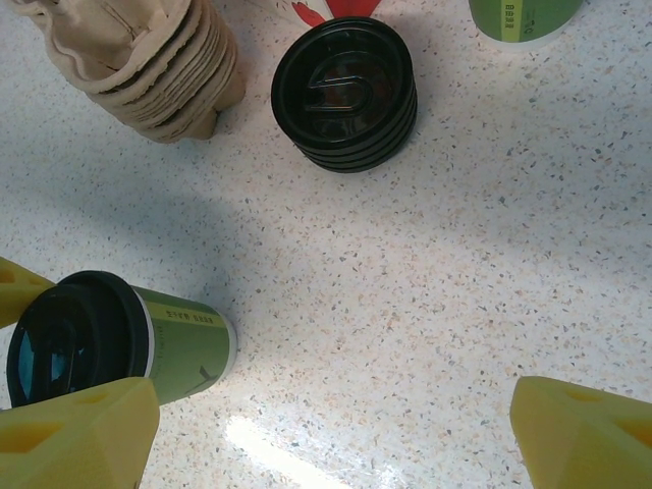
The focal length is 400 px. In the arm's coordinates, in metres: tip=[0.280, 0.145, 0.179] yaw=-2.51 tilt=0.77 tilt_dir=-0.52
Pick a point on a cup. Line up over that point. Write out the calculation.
Cup: pixel (96, 330)
Where the gripper would land: (433, 363)
Offset right in the picture: about -0.141 m
Offset up in the picture: about 0.019 m
Picture right, in the arm's axes = (cos(yaw), sin(yaw)) = (cos(-2.51), sin(-2.51)) = (-0.807, -0.590)
Picture up, in the arm's axes = (-sin(yaw), cos(yaw)) = (0.590, -0.807)
Move = offset right * picture right + offset up * picture up = -0.141 * (-0.807, -0.590) + 0.019 * (0.590, -0.807) = (0.125, 0.068) m
Goal = tip + move = (0.280, 0.145) + (0.125, 0.068) = (0.405, 0.213) m
Distance to move = sqrt(0.125^2 + 0.068^2) = 0.142 m
Lined up before moving (within 0.02 m)? 0.142 >= 0.02, so no
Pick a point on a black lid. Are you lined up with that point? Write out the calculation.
Black lid: pixel (342, 86)
Where the gripper would land: (433, 363)
Offset right in the picture: about -0.040 m
Offset up in the picture: about 0.176 m
Picture right, in the arm's axes = (cos(yaw), sin(yaw)) = (cos(-2.51), sin(-2.51)) = (-0.807, -0.590)
Picture up, in the arm's axes = (-sin(yaw), cos(yaw)) = (0.590, -0.807)
Move = offset right * picture right + offset up * picture up = -0.040 * (-0.807, -0.590) + 0.176 * (0.590, -0.807) = (0.136, -0.118) m
Goal = tip + move = (0.280, 0.145) + (0.136, -0.118) = (0.416, 0.027) m
Distance to move = sqrt(0.136^2 + (-0.118)^2) = 0.180 m
Lined up (within 0.02 m)? 0.180 >= 0.02, so no
